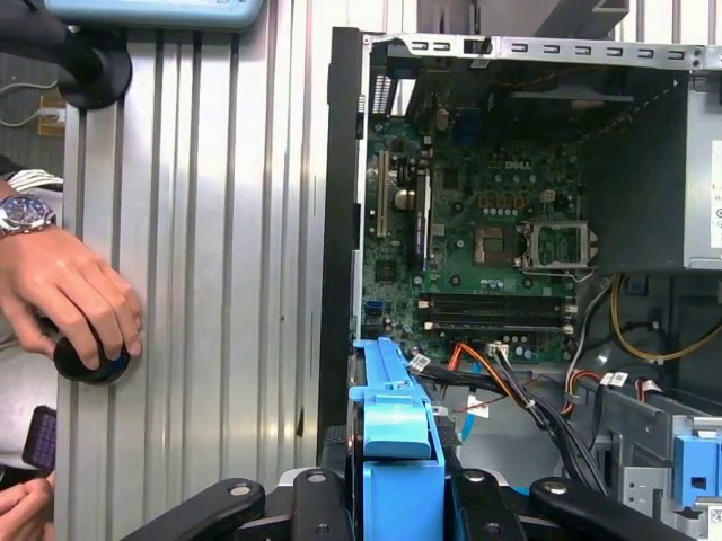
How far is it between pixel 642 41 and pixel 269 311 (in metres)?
0.501

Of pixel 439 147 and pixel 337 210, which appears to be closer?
pixel 337 210

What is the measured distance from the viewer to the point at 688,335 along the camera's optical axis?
438 mm

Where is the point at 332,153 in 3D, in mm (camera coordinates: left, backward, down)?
(17, -300, -81)

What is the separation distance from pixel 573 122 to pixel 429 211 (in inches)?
5.51

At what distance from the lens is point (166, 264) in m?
0.473

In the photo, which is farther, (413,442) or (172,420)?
(172,420)

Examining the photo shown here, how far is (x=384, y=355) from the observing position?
0.189 m

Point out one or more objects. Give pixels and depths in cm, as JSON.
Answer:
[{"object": "desk", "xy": [204, 283], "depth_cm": 47.3}]

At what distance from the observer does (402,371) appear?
6.57 inches

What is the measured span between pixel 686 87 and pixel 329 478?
1.222 feet

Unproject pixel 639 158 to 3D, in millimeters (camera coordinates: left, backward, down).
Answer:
(-236, -372, -99)

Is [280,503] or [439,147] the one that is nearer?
[280,503]

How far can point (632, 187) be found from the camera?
382mm

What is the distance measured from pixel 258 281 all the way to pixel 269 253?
0.104 ft

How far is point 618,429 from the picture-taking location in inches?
14.74

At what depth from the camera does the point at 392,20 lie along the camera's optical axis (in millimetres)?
481

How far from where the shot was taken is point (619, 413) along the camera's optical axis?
37.2 centimetres
